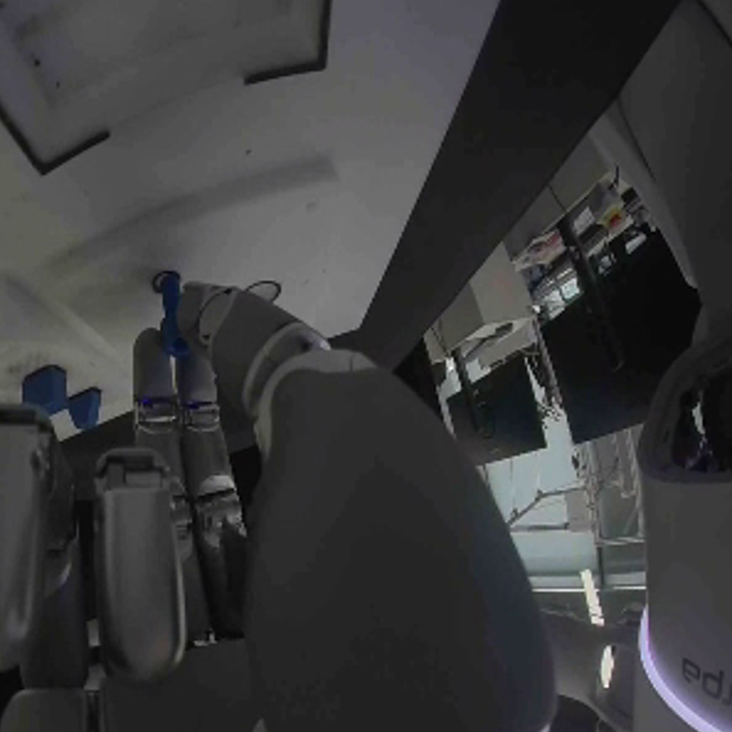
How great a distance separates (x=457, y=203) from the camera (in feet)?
0.61

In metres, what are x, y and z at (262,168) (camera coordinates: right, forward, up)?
(-0.032, 0.105, 0.056)

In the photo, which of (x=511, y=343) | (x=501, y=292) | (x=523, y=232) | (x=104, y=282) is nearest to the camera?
(x=104, y=282)

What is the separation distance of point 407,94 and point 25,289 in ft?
0.49

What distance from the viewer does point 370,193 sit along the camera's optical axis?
145 mm

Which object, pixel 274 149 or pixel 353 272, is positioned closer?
pixel 274 149

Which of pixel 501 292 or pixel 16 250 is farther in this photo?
pixel 501 292

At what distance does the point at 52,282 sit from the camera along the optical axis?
0.278 feet

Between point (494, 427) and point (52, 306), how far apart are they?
183.4 centimetres

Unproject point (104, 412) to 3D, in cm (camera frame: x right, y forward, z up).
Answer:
(-19.2, 19.3, -2.2)

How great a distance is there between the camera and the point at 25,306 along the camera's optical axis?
8.2cm

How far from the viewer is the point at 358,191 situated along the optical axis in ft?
0.46

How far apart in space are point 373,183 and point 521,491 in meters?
4.10

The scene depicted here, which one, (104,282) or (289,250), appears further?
(289,250)

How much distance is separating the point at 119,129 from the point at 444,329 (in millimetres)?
1721

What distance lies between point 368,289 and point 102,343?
16.7 cm

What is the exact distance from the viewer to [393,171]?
13.9 centimetres

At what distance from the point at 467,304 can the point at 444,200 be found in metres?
1.47

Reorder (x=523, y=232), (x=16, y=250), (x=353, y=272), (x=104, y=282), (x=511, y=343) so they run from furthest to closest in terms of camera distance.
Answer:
1. (x=511, y=343)
2. (x=523, y=232)
3. (x=353, y=272)
4. (x=104, y=282)
5. (x=16, y=250)

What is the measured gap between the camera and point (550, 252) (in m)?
1.11

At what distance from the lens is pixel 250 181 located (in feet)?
0.35

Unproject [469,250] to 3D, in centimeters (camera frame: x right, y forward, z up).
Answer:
(8.0, 25.0, 7.0)

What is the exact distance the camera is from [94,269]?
0.09 m
